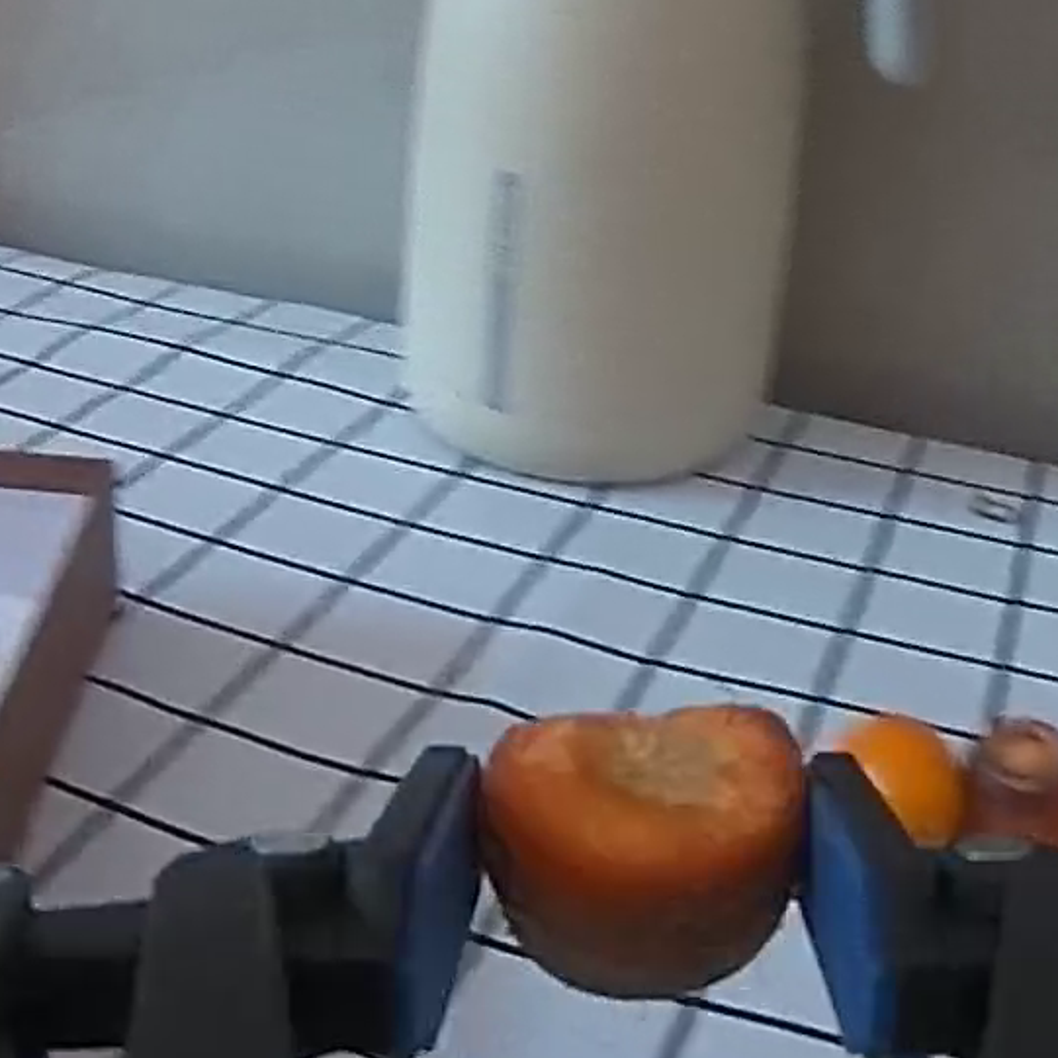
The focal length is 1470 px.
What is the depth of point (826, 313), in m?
0.59
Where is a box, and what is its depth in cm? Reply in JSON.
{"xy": [34, 658], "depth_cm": 31.1}
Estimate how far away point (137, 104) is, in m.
0.66
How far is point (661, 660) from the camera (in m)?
0.41
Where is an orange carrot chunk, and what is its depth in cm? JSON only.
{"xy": [644, 843], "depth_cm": 13.0}
